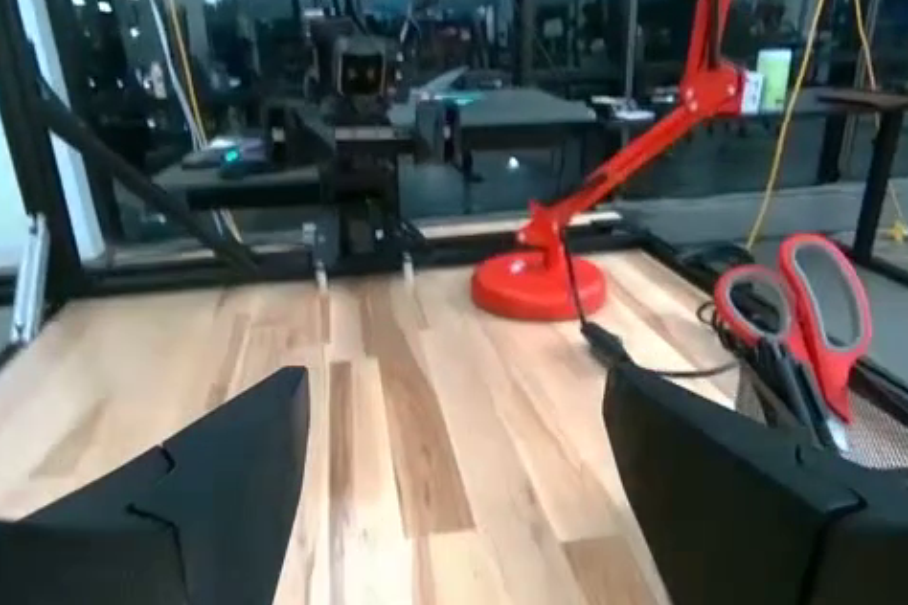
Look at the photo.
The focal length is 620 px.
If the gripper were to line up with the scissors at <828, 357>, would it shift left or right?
right
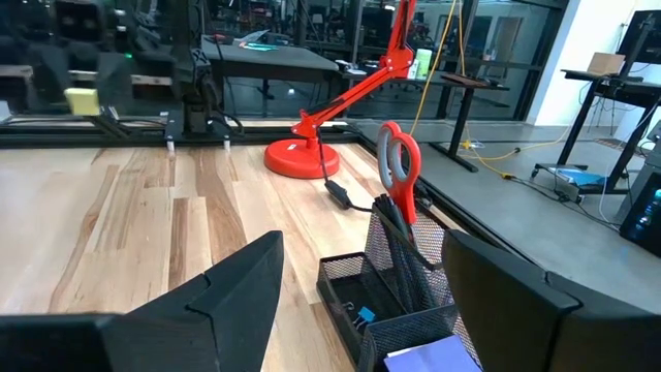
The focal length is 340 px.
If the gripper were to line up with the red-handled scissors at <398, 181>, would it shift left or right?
right
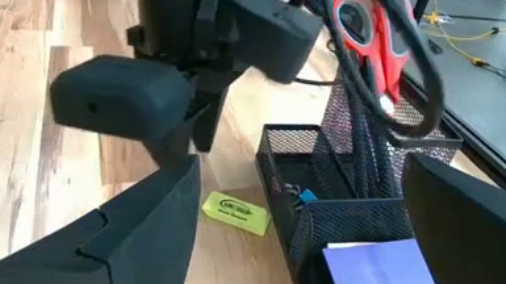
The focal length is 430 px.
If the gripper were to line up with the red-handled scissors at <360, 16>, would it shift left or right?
right
